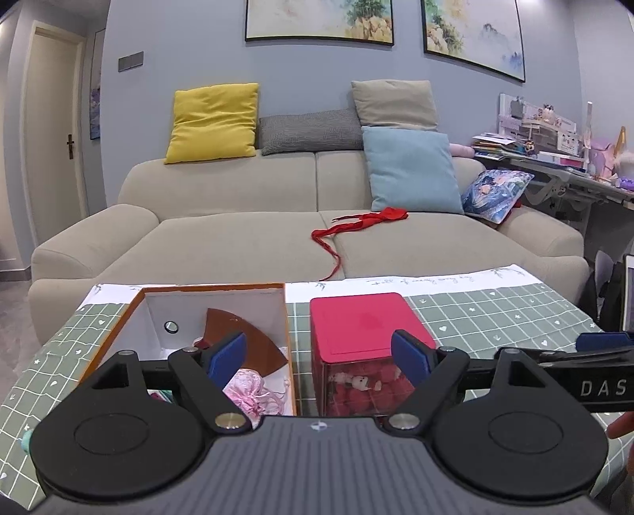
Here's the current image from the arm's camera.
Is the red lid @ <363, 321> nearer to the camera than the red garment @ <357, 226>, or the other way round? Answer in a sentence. Pretty sure it's the red lid.
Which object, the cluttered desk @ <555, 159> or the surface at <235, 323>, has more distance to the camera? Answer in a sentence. The cluttered desk @ <555, 159> is further away.
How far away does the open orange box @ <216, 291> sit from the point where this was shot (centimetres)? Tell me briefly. Approximately 39.5 cm.
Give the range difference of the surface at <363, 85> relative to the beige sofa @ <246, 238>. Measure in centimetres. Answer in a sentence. It's 34.8 cm deeper.
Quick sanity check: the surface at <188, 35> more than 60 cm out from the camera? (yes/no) yes
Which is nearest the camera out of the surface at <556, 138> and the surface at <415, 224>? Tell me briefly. Going with the surface at <415, 224>.
